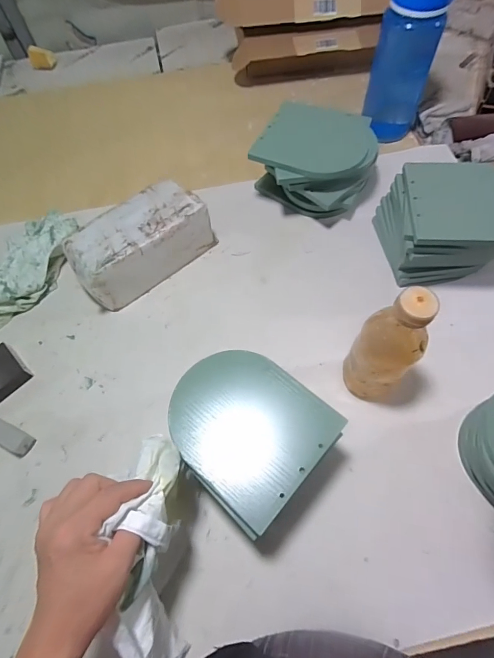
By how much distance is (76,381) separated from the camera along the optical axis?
56.6 centimetres

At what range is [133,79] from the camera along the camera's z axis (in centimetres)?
91.6

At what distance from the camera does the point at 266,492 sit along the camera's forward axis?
375 millimetres

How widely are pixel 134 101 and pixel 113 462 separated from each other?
79.2 cm

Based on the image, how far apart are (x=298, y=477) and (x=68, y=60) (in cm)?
118.8

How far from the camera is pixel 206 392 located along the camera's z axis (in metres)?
0.424

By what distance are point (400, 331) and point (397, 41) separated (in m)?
0.558

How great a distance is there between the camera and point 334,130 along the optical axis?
65.7cm

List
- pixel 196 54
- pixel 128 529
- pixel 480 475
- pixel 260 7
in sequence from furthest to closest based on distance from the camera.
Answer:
pixel 196 54
pixel 260 7
pixel 480 475
pixel 128 529

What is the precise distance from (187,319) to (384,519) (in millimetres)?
388

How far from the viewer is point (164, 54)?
1.000 metres

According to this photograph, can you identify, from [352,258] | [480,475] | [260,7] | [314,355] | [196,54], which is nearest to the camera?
[480,475]

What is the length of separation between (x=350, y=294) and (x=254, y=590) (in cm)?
43.4

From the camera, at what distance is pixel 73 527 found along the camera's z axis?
279 mm

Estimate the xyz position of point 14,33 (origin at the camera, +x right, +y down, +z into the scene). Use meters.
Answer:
(-0.601, -0.763, 0.967)

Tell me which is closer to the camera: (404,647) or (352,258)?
(404,647)

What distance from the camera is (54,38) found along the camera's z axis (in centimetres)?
100.5

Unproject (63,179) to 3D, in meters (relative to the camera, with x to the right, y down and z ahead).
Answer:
(-0.378, -0.309, 0.772)

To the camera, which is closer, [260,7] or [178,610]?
[178,610]

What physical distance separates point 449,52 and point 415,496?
1110 millimetres

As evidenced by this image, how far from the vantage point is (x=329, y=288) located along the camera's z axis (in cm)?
62.4

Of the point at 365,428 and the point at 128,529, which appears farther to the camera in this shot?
the point at 365,428

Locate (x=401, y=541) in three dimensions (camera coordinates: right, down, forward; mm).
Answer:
(190, 261, 459)
